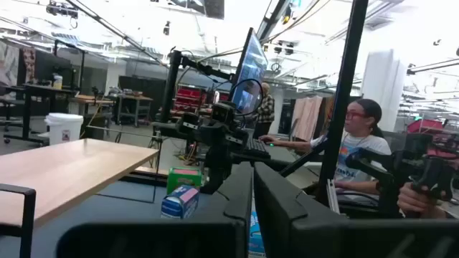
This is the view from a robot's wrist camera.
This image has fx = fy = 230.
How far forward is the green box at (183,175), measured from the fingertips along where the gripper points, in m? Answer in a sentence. Counting only the direction the gripper points, the green box at (183,175) is ahead of the jaw tips by 0.366 m.
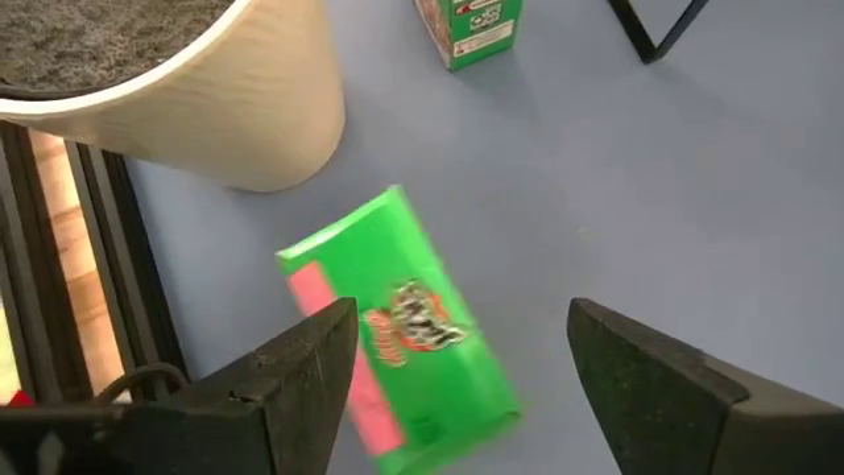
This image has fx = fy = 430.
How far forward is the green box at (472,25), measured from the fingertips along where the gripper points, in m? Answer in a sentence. Counting only the direction the gripper points, the green box at (472,25) is ahead of the jaw tips by 0.159 m.
